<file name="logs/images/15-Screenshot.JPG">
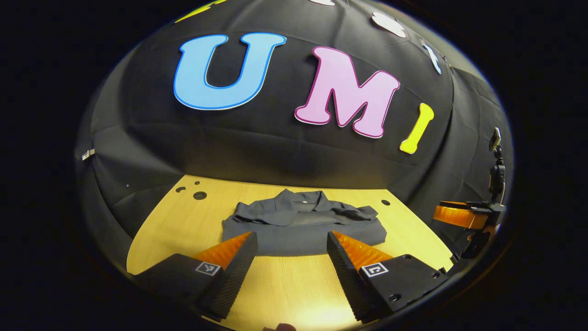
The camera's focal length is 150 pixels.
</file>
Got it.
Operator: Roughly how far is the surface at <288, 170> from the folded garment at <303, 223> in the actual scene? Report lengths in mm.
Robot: 236
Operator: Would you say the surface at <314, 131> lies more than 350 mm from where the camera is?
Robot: Yes.
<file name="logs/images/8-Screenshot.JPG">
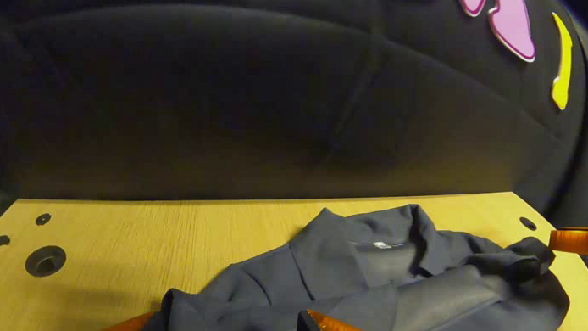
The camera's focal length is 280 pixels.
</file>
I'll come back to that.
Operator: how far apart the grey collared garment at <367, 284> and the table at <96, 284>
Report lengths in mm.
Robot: 272
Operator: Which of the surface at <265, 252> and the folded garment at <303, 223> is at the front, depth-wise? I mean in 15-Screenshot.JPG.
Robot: surface at <265, 252>
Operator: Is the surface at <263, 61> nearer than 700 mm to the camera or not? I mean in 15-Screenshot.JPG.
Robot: Yes.
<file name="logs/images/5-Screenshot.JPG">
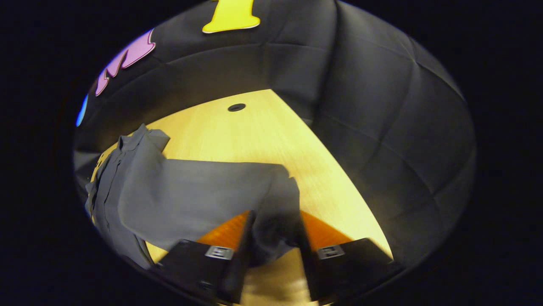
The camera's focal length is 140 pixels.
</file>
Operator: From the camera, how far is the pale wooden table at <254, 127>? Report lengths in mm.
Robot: 259
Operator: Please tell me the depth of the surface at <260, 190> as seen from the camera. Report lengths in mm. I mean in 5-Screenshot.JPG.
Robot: 159
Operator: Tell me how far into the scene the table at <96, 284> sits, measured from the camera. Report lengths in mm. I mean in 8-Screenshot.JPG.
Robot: 186
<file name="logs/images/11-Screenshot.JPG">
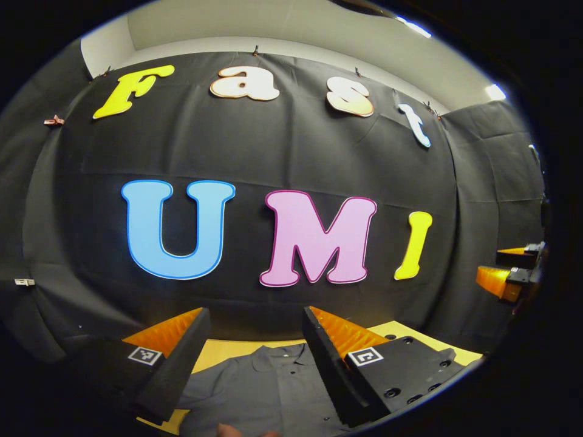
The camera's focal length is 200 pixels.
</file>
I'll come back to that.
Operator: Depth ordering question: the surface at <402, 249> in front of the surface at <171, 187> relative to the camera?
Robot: No.
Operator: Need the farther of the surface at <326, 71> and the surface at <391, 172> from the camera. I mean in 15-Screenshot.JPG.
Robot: surface at <391, 172>
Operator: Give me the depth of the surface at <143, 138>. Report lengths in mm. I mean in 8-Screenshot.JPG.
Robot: 244
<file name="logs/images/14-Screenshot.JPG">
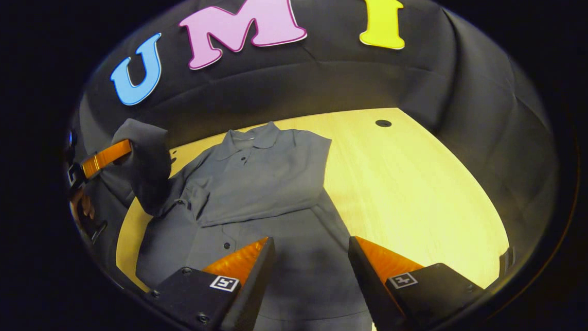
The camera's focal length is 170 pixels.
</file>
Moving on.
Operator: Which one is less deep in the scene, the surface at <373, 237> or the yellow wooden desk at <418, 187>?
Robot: surface at <373, 237>
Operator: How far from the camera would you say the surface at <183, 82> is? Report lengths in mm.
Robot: 390
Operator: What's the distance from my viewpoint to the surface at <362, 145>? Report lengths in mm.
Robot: 394
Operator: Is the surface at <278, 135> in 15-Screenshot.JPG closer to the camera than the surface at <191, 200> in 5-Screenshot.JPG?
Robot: No.
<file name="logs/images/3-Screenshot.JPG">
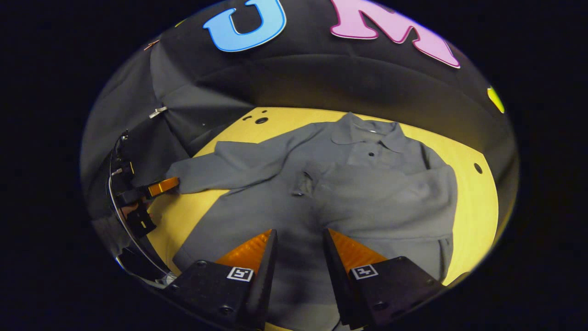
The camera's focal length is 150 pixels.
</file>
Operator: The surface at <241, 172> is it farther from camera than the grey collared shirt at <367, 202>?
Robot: Yes.
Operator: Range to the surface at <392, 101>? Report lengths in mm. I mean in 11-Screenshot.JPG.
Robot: 678
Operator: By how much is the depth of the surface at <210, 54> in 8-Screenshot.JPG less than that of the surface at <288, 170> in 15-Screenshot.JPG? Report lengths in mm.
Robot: 361
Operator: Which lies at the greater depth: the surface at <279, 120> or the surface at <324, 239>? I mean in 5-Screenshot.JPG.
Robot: surface at <279, 120>
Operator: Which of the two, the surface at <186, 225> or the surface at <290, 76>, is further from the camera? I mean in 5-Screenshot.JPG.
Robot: surface at <290, 76>
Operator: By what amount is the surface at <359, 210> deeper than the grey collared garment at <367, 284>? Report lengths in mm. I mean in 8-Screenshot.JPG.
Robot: 139
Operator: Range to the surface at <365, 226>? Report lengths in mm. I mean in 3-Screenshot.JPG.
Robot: 202
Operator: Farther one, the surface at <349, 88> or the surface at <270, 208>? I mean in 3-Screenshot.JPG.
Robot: surface at <349, 88>
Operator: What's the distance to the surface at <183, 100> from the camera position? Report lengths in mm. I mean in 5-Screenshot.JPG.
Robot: 368
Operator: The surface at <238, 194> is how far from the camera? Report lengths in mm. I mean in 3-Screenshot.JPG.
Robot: 304
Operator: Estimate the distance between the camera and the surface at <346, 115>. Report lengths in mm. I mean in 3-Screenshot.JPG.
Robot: 427
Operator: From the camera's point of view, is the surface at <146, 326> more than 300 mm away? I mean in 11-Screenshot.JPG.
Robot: Yes.
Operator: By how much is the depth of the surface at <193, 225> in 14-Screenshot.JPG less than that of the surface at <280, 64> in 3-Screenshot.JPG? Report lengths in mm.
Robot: 64
